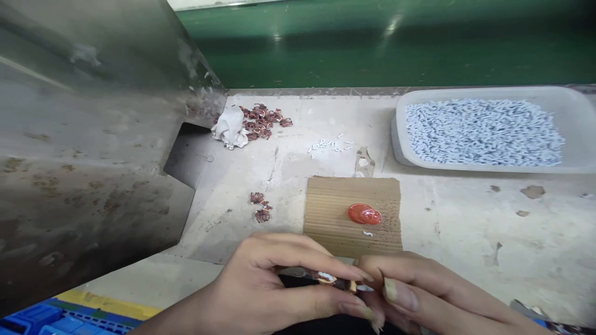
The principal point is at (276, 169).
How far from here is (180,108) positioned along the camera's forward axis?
0.682 ft

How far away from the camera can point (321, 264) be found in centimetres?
10.3

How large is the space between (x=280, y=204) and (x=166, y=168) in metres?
0.253

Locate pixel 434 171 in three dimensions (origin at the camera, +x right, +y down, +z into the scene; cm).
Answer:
(25.0, 0.4, 23.4)

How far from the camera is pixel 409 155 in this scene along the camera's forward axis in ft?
0.633

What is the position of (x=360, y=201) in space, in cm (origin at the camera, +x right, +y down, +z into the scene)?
(12.9, 6.5, 23.0)

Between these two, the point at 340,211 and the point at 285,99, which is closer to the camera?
the point at 340,211

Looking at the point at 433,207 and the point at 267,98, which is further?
the point at 267,98

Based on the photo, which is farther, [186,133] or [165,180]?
[186,133]

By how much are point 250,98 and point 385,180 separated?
33.1 centimetres

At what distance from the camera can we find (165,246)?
0.734 feet

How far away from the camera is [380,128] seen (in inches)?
10.31

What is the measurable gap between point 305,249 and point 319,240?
0.129m

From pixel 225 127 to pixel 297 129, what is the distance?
13.1 cm

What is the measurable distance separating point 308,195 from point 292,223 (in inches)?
2.56

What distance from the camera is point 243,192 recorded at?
259 mm

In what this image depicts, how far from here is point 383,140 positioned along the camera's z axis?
25.6cm

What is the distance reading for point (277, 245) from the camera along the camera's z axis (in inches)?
4.60

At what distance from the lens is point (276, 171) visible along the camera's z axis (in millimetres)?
262

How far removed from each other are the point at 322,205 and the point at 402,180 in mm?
137

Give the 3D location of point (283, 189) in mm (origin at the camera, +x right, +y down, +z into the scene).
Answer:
(11, 46, 252)

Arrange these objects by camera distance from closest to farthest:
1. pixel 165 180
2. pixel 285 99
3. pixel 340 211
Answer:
pixel 165 180 < pixel 340 211 < pixel 285 99

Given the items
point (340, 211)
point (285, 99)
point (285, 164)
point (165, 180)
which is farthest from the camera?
point (285, 99)
